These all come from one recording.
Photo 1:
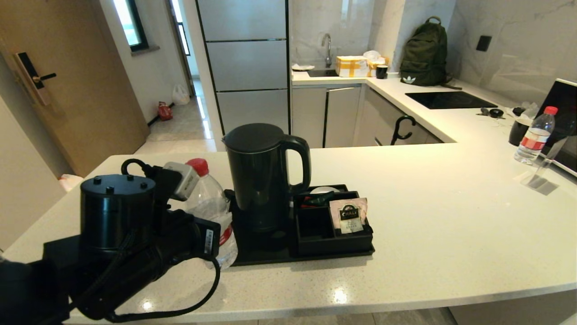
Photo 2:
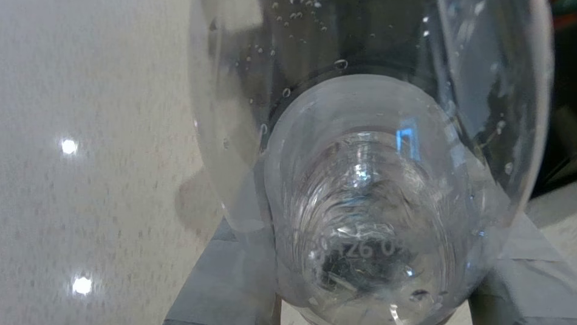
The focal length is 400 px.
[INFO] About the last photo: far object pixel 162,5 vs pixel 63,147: Pixel 162,5
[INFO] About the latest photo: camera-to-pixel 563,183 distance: 28.2 cm
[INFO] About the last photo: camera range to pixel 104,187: 33.5 cm
